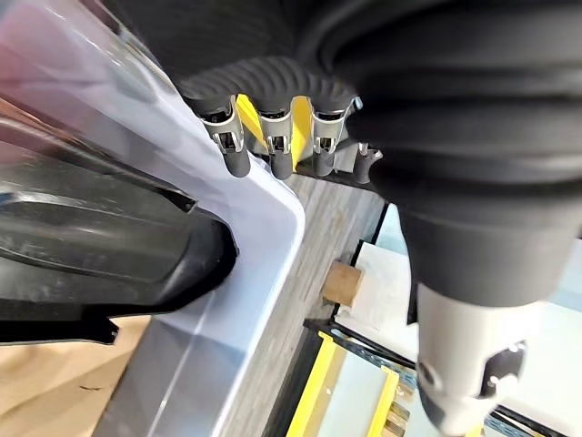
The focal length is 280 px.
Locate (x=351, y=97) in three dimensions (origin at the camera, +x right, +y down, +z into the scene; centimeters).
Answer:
(1.9, -4.8, 10.1)

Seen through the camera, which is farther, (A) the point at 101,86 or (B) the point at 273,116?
(A) the point at 101,86

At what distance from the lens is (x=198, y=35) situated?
68mm

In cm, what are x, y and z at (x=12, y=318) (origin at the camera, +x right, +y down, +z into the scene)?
(-21.9, 6.4, 21.7)

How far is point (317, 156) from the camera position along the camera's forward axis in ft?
0.57

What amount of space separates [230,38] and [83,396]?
39.1cm

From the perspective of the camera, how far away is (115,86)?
0.574 feet

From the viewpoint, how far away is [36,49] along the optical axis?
157 mm

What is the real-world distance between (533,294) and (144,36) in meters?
0.11

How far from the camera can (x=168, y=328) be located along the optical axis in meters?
0.36

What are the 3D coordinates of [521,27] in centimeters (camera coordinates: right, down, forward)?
(3.1, -2.8, 3.9)

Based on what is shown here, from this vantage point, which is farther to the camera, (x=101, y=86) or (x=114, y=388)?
(x=114, y=388)

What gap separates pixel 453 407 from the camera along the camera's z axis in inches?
3.04

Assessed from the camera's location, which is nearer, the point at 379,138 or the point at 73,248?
the point at 379,138

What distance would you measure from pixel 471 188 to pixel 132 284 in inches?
12.54

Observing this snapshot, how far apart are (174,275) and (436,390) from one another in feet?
1.00

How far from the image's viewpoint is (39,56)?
0.16 m

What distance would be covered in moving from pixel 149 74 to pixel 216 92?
0.351 feet

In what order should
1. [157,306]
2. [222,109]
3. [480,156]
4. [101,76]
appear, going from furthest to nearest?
1. [157,306]
2. [101,76]
3. [222,109]
4. [480,156]

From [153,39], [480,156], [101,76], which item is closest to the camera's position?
[480,156]

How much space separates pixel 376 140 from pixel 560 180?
0.108 feet

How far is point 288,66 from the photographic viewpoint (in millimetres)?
73

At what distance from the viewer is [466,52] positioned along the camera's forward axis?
0.04m
